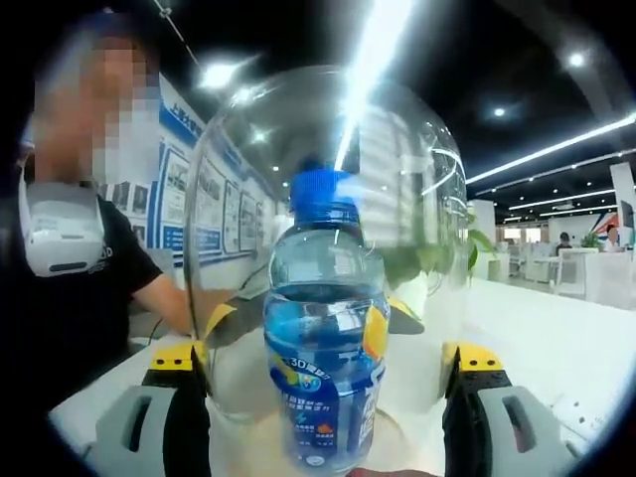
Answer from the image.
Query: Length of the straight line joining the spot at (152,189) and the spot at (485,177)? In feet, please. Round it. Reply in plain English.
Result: They're about 18 feet apart.
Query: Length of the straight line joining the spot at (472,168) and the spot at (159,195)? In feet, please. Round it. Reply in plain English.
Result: They're about 16 feet apart.
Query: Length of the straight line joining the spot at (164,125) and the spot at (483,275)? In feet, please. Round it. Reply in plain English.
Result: They're about 17 feet apart.
